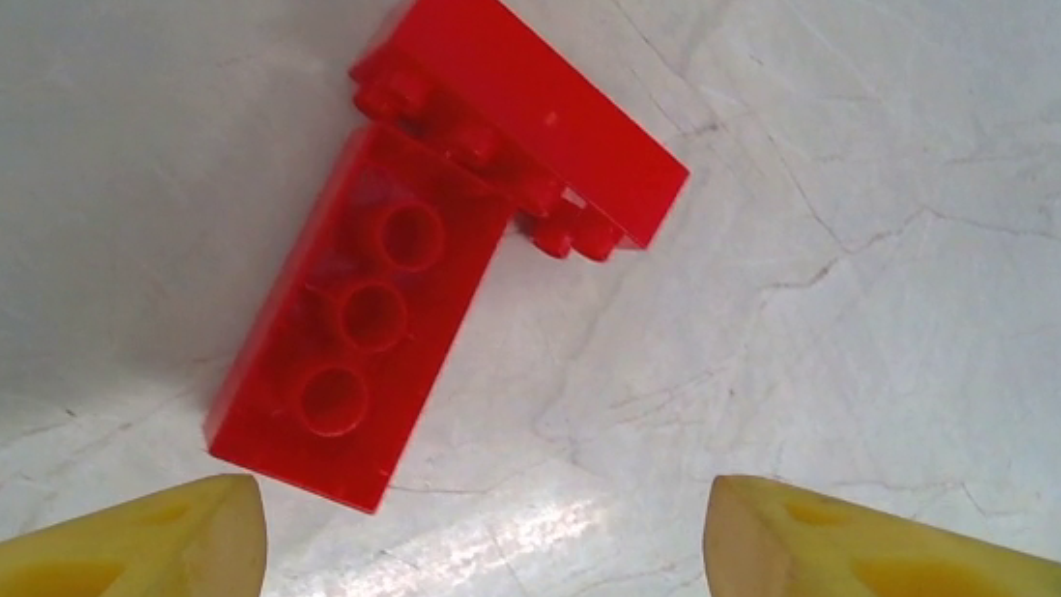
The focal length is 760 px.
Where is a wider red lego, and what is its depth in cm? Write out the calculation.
Position in the image: (317, 410)
Endpoints: (284, 479), (439, 155)
Size in the image = sqrt((439 - 284)^2 + (479 - 155)^2) = 359 px
Real size: about 6.3 cm
Distance from the camera = focal length * real size / size in the image = 760 * 6.3 / 359 = 13.3 cm
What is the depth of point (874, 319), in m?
0.217
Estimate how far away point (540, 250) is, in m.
0.173
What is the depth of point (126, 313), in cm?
13.9
